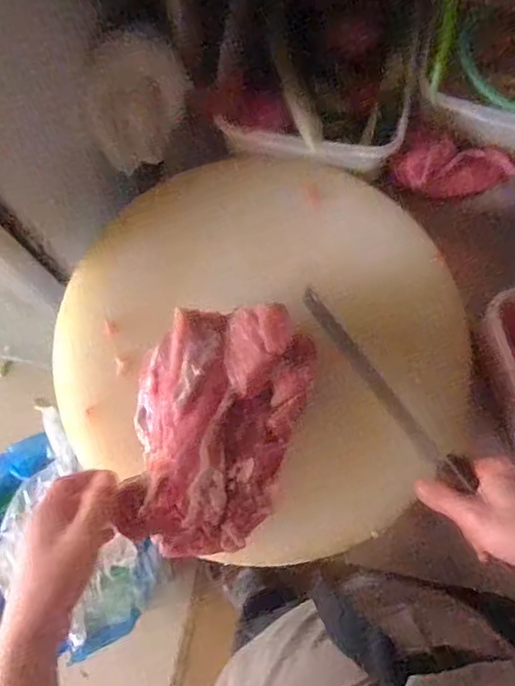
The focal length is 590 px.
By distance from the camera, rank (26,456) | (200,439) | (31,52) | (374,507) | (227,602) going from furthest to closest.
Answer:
(227,602), (26,456), (31,52), (374,507), (200,439)

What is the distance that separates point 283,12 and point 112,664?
1388 millimetres

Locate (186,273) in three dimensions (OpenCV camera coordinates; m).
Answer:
(-0.078, -0.077, 0.642)

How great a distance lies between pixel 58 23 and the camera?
0.62m

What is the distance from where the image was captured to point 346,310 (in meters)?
0.66

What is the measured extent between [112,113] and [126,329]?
25.9cm

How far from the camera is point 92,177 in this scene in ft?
2.28

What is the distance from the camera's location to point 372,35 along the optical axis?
601 millimetres

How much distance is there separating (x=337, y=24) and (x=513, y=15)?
196 millimetres

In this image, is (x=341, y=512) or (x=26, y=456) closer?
(x=341, y=512)

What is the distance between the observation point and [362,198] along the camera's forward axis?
2.101ft

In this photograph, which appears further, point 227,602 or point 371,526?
point 227,602

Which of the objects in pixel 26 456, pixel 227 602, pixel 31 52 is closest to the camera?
pixel 31 52

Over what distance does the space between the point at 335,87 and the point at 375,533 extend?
1.505 feet

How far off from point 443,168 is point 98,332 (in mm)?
417

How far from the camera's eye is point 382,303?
647 millimetres

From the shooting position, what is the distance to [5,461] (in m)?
1.01

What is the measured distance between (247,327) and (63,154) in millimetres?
329

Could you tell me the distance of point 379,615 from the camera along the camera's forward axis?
47.8 centimetres

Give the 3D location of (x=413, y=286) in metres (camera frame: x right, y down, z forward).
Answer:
(0.169, -0.061, 0.635)

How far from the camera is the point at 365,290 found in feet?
2.13

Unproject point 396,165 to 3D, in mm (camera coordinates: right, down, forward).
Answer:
(156, -201, 658)

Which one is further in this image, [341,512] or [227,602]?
[227,602]
